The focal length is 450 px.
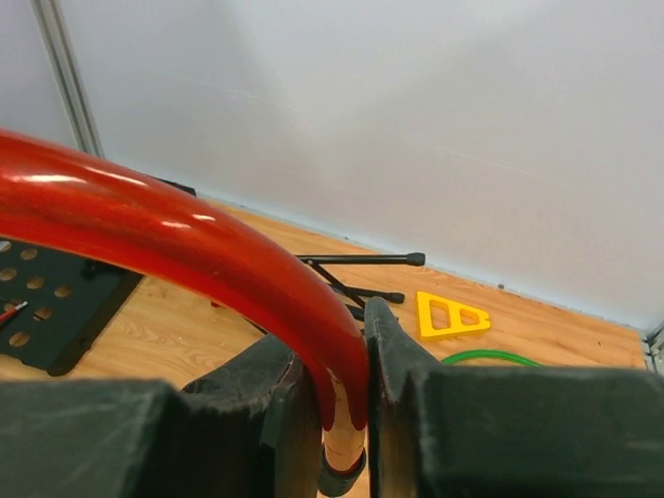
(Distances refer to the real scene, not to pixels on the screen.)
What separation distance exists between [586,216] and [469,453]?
78.5 centimetres

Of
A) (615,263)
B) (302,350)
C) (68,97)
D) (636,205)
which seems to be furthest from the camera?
(68,97)

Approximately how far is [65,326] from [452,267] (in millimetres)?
644

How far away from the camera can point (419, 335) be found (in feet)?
2.38

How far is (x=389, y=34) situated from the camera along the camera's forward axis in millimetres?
628

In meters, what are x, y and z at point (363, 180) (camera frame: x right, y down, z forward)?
(0.058, -0.124, 0.800)

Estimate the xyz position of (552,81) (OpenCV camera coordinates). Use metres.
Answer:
(0.304, -0.232, 0.590)

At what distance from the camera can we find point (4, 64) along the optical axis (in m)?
0.75

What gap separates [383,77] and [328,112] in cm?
11.4

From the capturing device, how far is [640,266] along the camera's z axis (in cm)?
72.0

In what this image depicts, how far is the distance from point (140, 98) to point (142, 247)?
0.90 meters

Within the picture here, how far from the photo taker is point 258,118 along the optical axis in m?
0.79

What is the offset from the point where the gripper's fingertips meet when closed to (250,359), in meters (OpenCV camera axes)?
(-0.021, 0.005, -0.060)

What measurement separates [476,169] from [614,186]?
21.0 cm

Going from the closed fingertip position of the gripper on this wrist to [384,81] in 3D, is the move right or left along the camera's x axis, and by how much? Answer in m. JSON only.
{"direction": "right", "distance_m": 0.076}

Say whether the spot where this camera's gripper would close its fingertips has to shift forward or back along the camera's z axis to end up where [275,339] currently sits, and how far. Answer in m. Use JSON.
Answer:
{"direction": "back", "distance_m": 0.050}

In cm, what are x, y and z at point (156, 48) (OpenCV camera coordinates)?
(-29.6, -34.0, 77.0)

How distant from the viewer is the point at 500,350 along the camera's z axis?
0.73 m

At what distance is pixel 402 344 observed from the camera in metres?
0.09

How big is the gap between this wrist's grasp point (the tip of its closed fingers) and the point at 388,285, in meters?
0.67

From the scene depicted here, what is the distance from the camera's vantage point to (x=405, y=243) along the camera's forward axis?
862mm

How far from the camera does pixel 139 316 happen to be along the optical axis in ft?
2.33

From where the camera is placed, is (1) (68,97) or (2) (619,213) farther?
(1) (68,97)

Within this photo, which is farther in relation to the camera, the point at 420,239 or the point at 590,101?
the point at 420,239

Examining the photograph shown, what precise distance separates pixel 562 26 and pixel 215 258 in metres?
0.64

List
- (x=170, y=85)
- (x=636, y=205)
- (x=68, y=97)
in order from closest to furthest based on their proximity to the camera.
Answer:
(x=636, y=205)
(x=170, y=85)
(x=68, y=97)

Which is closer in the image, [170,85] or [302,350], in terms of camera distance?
[302,350]
